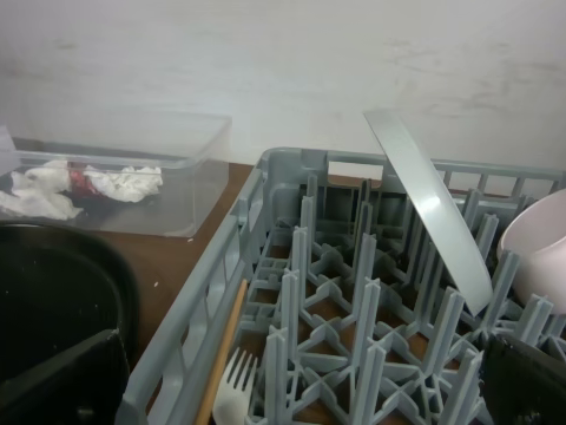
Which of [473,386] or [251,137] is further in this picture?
[251,137]

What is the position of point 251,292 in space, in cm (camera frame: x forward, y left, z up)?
(34.8, 2.8, -7.2)

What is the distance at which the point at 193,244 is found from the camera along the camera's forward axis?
445 millimetres

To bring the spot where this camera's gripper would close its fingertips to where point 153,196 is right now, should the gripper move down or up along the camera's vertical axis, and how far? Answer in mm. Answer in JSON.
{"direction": "up", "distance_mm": 52}

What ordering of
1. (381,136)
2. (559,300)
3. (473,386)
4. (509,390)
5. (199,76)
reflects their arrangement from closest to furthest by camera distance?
(509,390) < (473,386) < (381,136) < (559,300) < (199,76)

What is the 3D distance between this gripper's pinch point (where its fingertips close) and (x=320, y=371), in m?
0.211

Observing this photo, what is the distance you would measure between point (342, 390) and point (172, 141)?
533 mm

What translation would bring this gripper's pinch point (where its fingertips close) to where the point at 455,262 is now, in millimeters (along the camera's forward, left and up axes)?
(132, -100, 4)

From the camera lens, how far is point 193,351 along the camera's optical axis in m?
0.230

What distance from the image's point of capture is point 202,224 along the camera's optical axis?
48.1 centimetres

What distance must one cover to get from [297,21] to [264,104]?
13.1cm

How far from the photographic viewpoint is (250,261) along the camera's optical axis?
35.3 cm

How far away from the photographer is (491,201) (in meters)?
0.424

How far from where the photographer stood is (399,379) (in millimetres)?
279

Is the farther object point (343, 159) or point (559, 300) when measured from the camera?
point (343, 159)

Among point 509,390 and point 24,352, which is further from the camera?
point 24,352

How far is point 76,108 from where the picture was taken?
27.25 inches

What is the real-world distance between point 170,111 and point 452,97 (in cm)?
45.0

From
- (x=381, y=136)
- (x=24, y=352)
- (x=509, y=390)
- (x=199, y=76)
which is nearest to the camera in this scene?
(x=509, y=390)

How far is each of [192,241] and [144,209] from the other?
64 mm

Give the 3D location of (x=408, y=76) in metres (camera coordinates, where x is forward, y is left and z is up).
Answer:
(0.543, -0.182, 0.197)

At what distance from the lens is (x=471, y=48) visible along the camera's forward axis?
1.672 ft

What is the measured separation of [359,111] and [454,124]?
0.144 metres

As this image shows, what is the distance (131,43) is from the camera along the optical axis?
61.7 cm

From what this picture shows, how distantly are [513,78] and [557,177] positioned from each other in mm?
199

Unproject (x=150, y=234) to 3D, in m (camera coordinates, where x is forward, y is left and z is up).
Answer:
(0.459, 0.155, -0.026)

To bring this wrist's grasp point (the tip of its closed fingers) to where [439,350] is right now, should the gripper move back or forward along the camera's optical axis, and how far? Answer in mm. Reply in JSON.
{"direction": "forward", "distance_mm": 163}
